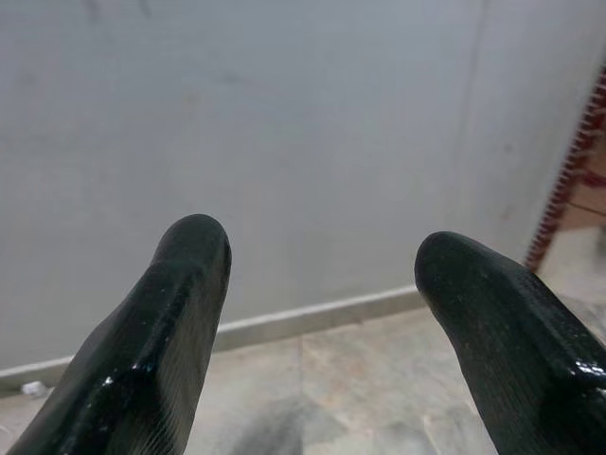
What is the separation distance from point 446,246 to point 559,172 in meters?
1.031

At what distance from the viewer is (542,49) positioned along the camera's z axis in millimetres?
778

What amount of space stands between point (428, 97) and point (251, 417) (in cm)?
79.5

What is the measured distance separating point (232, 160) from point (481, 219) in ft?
2.094

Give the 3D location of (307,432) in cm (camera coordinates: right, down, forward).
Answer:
(0.6, 45.4, 84.2)

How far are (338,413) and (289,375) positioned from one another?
0.151m

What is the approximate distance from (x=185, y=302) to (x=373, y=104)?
29.64 inches

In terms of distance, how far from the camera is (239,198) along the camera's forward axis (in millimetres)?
791

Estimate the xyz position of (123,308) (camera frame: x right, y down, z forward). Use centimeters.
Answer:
(-3.0, 1.4, 6.4)

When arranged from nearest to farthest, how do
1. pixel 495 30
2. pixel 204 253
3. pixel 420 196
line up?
pixel 204 253 → pixel 495 30 → pixel 420 196

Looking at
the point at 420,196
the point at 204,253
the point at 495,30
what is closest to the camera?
the point at 204,253

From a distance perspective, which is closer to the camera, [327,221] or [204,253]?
[204,253]

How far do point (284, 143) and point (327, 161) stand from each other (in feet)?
0.317

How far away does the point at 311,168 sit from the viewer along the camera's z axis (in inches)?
31.07

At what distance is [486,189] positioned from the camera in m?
0.916

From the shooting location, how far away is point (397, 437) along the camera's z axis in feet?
2.713

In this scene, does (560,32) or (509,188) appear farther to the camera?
(509,188)

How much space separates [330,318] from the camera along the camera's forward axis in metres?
1.040

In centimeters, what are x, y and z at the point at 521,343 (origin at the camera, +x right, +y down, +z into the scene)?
(3.6, 1.9, 6.3)

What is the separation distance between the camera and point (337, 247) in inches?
35.95

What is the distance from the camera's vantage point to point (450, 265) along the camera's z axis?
0.091 m

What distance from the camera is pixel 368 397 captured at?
0.898 metres
